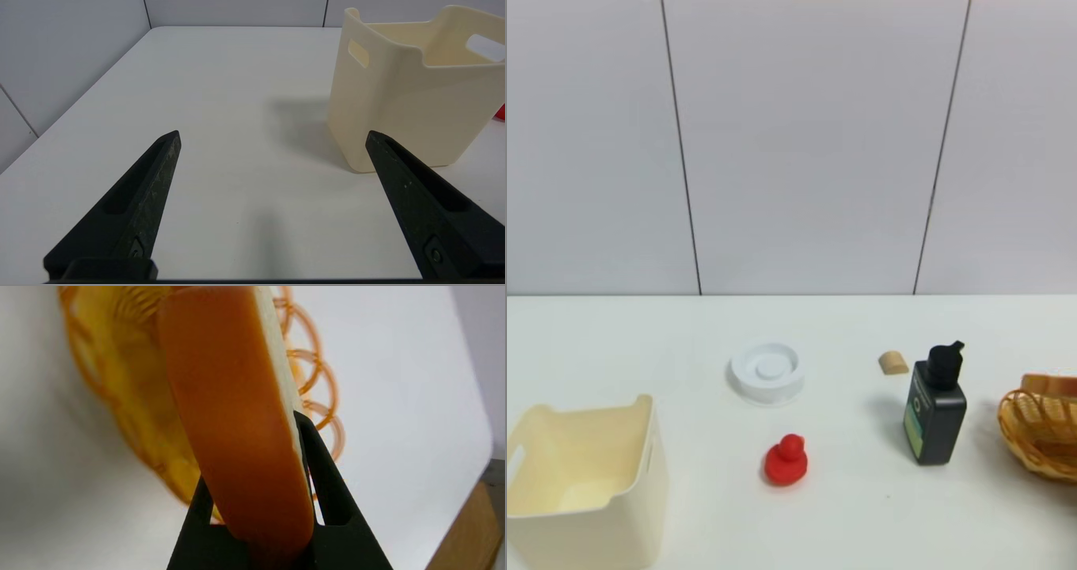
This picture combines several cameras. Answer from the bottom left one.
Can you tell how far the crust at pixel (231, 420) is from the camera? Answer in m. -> Roughly 0.063 metres from the viewpoint.
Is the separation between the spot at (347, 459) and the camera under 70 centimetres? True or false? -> true
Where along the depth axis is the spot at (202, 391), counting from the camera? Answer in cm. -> Maybe 6.1 centimetres.
